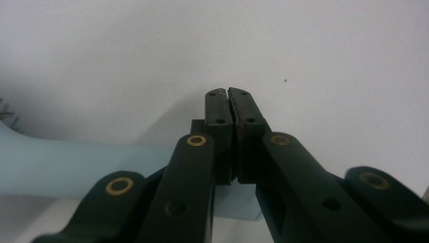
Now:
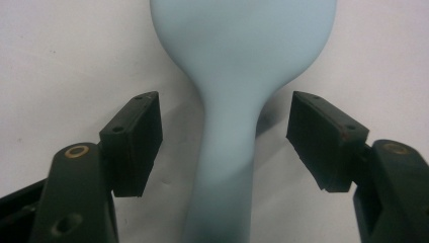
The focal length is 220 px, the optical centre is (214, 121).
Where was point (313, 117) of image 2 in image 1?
on the gripper
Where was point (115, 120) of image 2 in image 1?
on the gripper
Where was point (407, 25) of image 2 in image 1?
[174, 78]
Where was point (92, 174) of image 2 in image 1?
on the gripper
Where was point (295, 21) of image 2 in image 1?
out of view
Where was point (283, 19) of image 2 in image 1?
out of view
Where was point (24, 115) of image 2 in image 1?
out of view
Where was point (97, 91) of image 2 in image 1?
out of view
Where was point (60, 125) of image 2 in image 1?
out of view
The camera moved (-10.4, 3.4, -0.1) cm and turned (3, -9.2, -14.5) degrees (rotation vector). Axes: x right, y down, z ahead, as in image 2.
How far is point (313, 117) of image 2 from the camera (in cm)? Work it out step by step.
Same point in image 1: it moves with the camera, so can't triangulate
Depth by eye: about 8.0 cm
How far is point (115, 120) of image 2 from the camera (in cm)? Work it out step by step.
Same point in image 1: it moves with the camera, so can't triangulate
Depth by eye: about 7.2 cm
